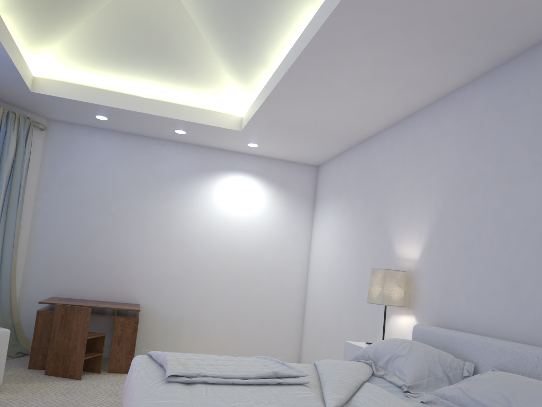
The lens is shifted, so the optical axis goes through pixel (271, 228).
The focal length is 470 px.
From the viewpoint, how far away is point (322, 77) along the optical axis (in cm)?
340

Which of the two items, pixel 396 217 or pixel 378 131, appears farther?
pixel 378 131

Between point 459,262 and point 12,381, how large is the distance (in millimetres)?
3509

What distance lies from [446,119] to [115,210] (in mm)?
3576

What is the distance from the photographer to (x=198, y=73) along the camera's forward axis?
179 inches

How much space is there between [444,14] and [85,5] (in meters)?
2.87

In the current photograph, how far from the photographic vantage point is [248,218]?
5.65 meters

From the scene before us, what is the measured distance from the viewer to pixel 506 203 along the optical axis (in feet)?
9.06

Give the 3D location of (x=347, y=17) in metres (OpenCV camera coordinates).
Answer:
(0.43, -1.18, 2.62)

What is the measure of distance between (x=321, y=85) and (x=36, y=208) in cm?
336

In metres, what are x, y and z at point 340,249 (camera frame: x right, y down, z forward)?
(0.74, 0.22, 4.96)

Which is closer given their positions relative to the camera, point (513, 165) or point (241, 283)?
point (513, 165)

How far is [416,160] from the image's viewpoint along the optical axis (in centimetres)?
376

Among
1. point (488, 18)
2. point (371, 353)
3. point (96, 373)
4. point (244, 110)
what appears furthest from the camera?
point (244, 110)

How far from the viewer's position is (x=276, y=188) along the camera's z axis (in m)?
5.78

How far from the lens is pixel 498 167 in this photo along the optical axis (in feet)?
9.39

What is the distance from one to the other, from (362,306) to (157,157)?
2856mm

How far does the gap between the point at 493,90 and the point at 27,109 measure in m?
4.38

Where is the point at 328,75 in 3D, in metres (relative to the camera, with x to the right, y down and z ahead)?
(0.41, -1.10, 3.36)

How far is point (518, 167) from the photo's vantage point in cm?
271

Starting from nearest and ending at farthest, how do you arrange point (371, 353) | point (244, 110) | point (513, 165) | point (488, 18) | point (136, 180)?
point (488, 18) → point (513, 165) → point (371, 353) → point (244, 110) → point (136, 180)

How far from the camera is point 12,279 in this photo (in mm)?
4771

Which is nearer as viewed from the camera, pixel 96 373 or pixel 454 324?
pixel 454 324
